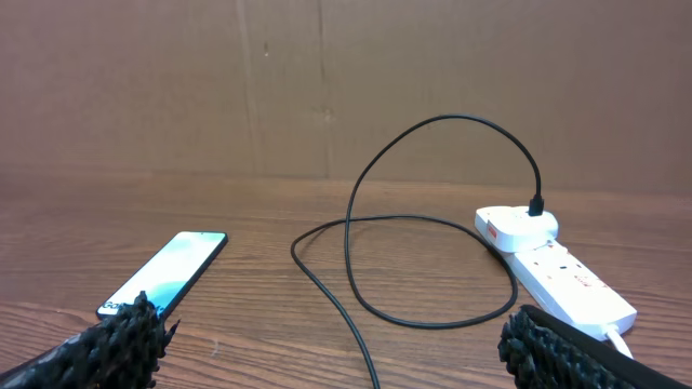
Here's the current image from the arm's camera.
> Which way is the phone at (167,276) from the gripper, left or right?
left
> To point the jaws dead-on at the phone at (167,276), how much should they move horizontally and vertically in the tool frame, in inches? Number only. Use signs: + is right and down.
[-8.0, 7.1]
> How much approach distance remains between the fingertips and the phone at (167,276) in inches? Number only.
9.9
